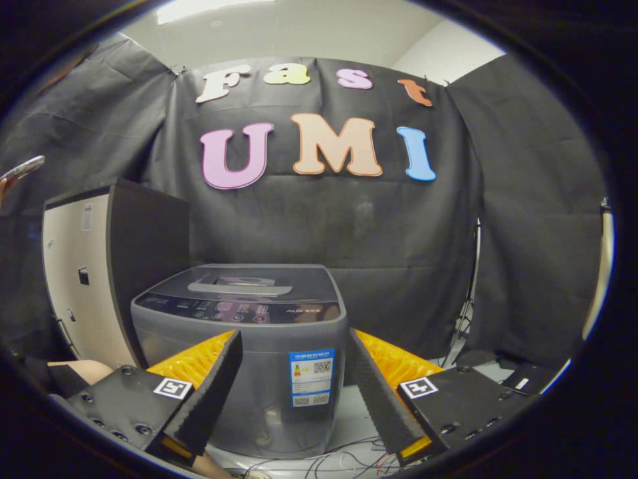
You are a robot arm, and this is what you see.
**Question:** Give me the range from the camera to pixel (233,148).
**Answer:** Roughly 70.6 cm.

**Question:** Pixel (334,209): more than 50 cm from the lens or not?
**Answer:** yes

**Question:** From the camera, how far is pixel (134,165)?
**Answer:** Approximately 61.7 cm.

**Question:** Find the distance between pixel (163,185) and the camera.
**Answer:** 69.1 cm from the camera.

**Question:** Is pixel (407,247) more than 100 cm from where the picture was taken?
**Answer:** no

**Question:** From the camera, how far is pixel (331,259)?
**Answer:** That's 75.1 cm.

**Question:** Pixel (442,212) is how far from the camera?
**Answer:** I'd say 77.3 cm.

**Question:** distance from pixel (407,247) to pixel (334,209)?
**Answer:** Roughly 31.9 cm in a straight line.

